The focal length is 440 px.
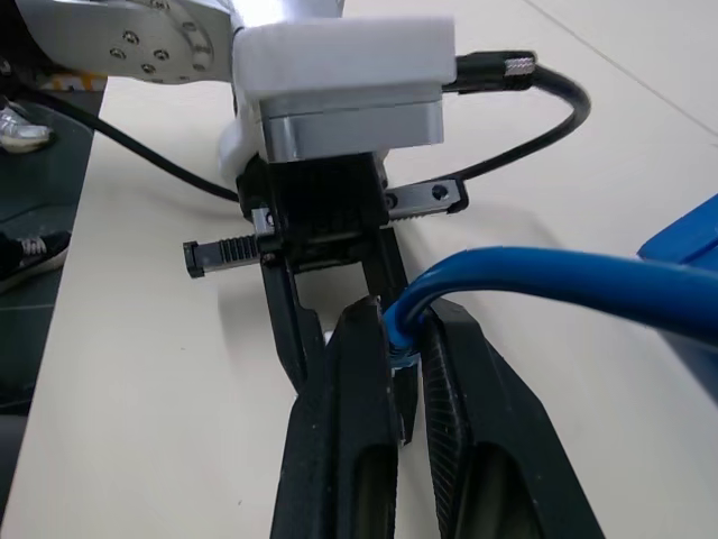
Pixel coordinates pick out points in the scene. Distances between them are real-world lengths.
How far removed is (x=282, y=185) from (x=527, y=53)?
79 mm

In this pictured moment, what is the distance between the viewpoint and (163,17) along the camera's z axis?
0.159 m

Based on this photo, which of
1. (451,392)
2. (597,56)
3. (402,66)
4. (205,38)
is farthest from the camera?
(597,56)

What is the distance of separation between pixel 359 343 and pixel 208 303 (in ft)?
0.404

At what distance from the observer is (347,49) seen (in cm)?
8.8

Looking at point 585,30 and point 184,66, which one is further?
point 585,30

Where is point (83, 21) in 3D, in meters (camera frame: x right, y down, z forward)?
(-0.101, -0.094, 0.162)

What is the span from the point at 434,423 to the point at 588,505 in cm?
2.4

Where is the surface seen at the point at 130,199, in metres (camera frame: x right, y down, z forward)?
(-0.108, -0.036, 0.212)

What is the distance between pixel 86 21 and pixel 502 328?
204 mm

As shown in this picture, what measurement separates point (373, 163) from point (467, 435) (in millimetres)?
100

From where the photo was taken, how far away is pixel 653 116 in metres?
0.290

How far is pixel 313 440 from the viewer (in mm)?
61

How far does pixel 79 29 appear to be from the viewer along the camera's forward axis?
165 mm

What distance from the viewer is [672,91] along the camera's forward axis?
1.020 ft

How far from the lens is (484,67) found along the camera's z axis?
0.367 ft

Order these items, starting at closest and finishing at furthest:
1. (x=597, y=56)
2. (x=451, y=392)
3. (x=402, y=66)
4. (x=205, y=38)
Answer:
1. (x=451, y=392)
2. (x=402, y=66)
3. (x=205, y=38)
4. (x=597, y=56)

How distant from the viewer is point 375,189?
14.2 cm

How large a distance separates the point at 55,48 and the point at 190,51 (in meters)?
0.053

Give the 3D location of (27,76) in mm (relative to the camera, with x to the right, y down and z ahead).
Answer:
(-136, -82, 181)

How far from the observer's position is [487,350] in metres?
0.072

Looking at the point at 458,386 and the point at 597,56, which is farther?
the point at 597,56

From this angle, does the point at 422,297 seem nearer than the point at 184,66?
Yes
